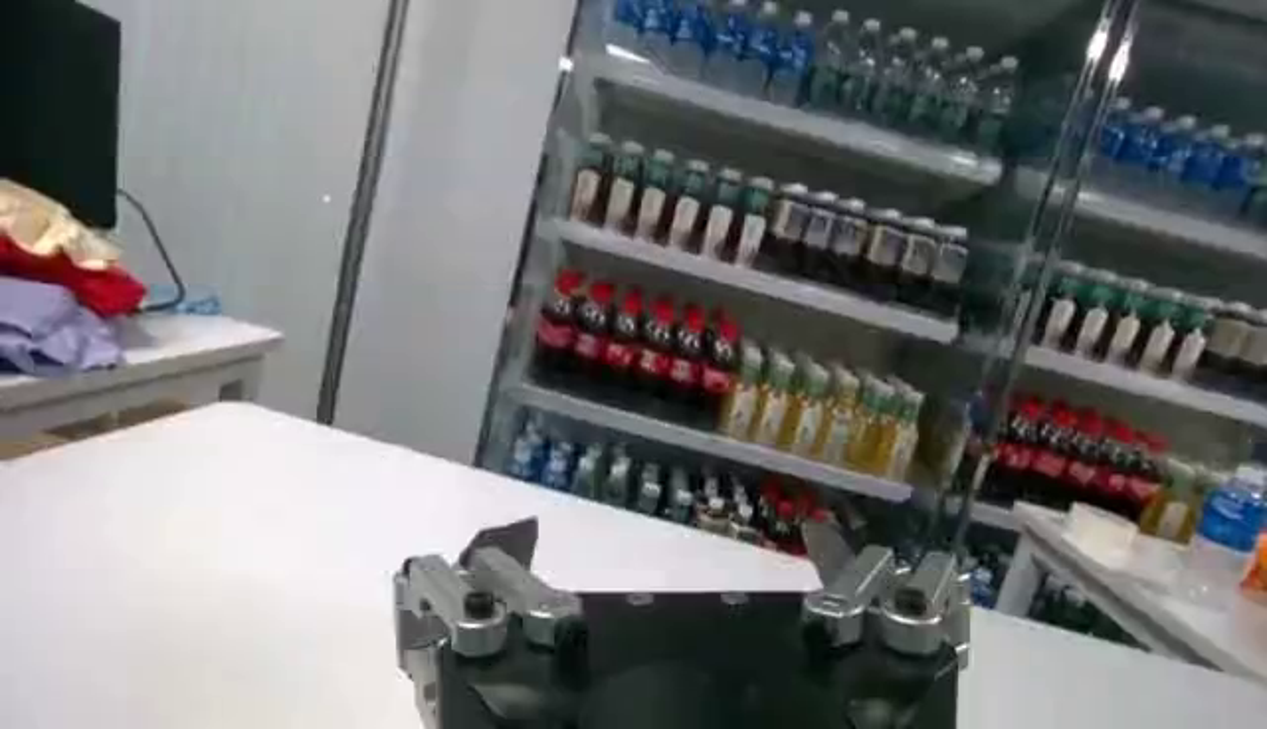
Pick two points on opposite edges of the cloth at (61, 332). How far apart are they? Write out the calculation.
Actual span ≈ 9.5 cm
Endpoints: (61, 288), (61, 373)
Span in pixels = 373 − 288 = 85 px
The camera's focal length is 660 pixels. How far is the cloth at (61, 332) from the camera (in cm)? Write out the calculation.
Depth = focal length × actual span ÷ span in pixels = 660 × 9.5 ÷ 85 = 73.8 cm
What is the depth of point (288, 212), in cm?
198.5
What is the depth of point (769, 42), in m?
1.370
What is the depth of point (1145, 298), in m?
1.393
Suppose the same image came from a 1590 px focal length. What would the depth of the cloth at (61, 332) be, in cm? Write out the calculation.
Depth = focal length × actual span ÷ span in pixels = 1590 × 9.5 ÷ 85 = 177.7 cm
